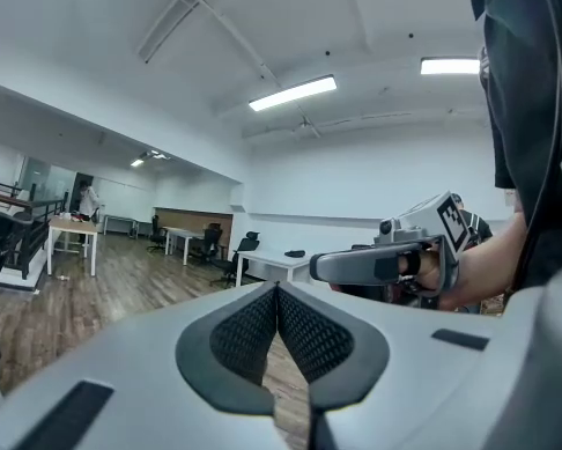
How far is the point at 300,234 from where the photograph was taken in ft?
11.136

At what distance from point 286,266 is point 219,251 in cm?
265.8

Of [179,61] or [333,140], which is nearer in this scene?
[179,61]

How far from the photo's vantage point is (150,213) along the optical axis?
580.6cm

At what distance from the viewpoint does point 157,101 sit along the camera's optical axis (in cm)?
192.9

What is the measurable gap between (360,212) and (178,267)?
13.241ft

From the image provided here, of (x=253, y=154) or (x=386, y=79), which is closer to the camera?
(x=386, y=79)

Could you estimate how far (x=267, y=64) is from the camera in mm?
1851

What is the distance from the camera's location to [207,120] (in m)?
2.808

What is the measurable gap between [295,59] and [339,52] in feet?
1.991

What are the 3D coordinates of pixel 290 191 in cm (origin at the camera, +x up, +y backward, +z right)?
(67.6, -345.6, 20.1)

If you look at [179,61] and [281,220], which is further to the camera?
[281,220]

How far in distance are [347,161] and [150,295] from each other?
389.1 cm

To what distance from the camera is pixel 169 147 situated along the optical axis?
2.279 metres

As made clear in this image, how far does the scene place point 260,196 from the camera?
12.519 ft

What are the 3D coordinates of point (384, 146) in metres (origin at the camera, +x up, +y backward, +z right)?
(1.321, -2.595, 1.832)

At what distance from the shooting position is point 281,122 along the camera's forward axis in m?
3.148
